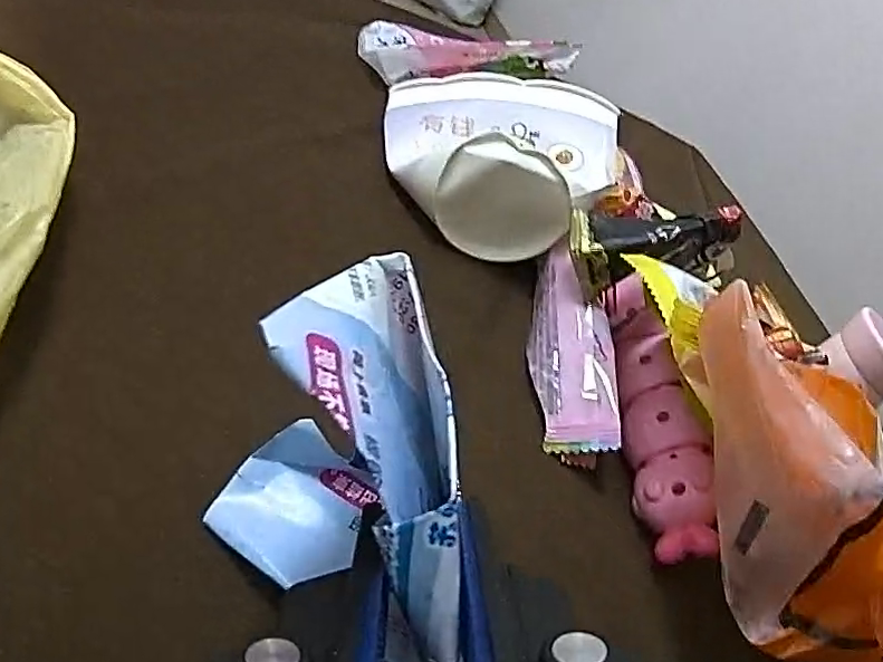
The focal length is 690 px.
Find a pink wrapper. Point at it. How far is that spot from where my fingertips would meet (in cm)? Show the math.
Where the fingertips would meet: pixel (418, 539), depth ≈ 13.1 cm
Pink wrapper: pixel (572, 339), depth ≈ 22.3 cm
Forward = object depth - fingertip depth = 22.3 - 13.1 = 9.2 cm
Right of the fingertips ≈ 5.0 cm
Down from the fingertips ≈ -4.1 cm
Total distance = sqrt(forward^2 + right^2 + down^2) = sqrt(9.2^2 + 5.0^2 + (-4.1)^2) = 11.2 cm
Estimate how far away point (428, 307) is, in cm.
22.3
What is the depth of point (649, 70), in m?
1.228
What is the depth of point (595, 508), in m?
0.208
